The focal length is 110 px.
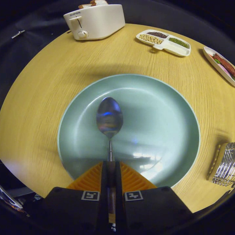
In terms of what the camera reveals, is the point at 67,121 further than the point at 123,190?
Yes

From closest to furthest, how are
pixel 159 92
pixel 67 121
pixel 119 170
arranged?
pixel 119 170
pixel 67 121
pixel 159 92

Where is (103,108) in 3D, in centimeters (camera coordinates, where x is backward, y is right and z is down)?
(-14.4, -1.9, -1.5)

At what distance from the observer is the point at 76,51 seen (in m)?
0.231

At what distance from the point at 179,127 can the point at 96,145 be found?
126 millimetres

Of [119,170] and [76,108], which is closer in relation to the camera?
[119,170]

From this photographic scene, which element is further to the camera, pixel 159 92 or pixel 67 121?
pixel 159 92

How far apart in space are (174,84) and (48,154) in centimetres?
27.3

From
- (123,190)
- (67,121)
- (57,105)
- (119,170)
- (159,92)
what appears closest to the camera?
(123,190)

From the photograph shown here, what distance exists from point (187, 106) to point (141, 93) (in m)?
0.075

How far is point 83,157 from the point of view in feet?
0.443

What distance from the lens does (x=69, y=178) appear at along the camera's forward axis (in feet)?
0.449

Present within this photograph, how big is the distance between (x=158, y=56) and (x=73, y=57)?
0.214 m

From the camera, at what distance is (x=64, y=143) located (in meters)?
0.127

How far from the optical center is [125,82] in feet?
0.513

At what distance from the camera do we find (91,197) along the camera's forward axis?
53 millimetres

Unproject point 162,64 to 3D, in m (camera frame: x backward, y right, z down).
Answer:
(-0.192, 0.101, -0.135)

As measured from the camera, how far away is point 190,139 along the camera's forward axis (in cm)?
12.8

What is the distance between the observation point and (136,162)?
0.439 ft

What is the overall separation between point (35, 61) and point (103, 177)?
17.79 inches

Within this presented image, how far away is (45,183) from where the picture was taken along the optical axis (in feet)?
0.438

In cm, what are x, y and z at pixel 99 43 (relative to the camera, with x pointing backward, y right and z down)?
(-23.6, -5.0, -25.0)

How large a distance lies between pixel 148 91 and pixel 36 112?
0.221 metres
